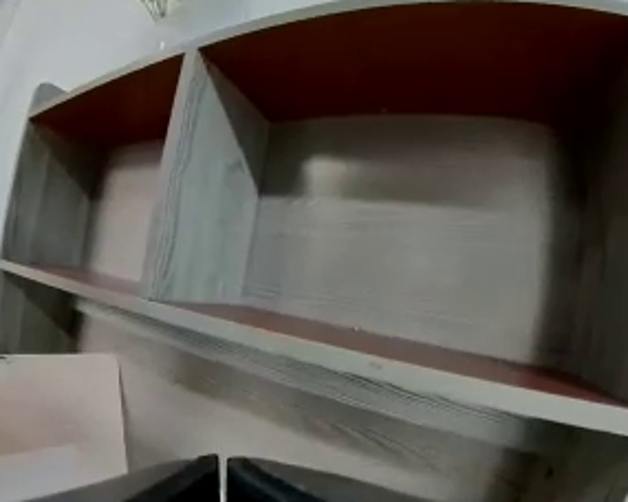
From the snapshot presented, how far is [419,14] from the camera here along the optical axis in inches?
7.99

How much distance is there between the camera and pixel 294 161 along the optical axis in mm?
352

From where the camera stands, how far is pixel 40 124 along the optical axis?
365mm

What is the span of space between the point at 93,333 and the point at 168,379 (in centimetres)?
16.8

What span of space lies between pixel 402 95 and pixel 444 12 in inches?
3.95

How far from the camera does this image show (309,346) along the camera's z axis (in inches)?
6.92

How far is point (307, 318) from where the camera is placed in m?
0.318

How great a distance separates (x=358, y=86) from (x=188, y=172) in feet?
0.550

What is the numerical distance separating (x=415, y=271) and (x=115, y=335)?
38.0 cm

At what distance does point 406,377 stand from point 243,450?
0.234m

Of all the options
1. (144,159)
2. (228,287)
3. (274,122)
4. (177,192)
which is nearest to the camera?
(177,192)

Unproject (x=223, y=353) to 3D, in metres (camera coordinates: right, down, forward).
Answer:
(-0.091, 0.107, 0.326)

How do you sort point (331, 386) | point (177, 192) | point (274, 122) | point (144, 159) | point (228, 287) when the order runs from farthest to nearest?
point (144, 159), point (274, 122), point (228, 287), point (331, 386), point (177, 192)

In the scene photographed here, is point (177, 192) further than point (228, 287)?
No

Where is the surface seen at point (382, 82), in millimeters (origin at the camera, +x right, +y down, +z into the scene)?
(63, -144, 282)

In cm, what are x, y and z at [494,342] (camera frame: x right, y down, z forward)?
(15.2, 7.1, 26.7)

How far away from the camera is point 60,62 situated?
62.4 centimetres

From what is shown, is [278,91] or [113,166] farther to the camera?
[113,166]

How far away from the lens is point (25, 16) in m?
0.856

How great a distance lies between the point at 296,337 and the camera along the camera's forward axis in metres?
0.181

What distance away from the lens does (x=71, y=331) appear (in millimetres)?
428

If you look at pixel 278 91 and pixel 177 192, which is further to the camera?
pixel 278 91

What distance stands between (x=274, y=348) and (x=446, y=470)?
193 millimetres
